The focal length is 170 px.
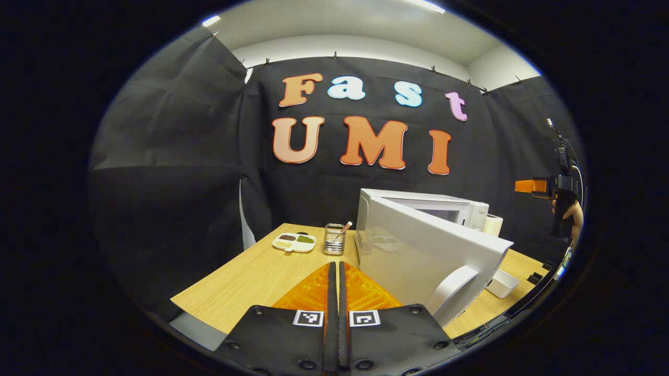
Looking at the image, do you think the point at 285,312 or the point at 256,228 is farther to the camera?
the point at 256,228

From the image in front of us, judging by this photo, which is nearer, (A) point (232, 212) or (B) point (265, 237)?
(B) point (265, 237)

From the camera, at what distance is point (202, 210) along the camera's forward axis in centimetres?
62.8

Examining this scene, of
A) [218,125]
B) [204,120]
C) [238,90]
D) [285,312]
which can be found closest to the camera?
[285,312]

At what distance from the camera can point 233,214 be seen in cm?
88.7

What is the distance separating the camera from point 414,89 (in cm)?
82.5

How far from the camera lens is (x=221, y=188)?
30.24 inches

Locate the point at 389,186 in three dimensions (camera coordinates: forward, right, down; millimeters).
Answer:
(907, 314, -26)

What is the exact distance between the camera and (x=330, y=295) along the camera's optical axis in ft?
0.290

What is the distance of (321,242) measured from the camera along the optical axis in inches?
27.90

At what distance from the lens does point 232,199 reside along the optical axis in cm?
86.6

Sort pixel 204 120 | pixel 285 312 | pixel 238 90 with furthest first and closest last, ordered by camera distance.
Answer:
1. pixel 238 90
2. pixel 204 120
3. pixel 285 312

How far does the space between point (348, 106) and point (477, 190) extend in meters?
1.060

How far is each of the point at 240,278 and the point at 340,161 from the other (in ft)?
2.567

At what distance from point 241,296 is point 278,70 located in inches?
55.39

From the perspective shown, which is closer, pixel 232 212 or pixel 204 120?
pixel 204 120

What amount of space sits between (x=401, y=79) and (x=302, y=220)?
1255 millimetres

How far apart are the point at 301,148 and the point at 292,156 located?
0.240 ft

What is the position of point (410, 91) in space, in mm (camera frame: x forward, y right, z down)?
(830, 502, -739)

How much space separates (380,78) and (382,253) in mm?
1144

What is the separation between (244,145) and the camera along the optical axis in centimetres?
91.3

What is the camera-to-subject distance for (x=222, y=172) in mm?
766

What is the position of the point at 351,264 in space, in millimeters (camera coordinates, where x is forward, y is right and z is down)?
(519, 60, 286)
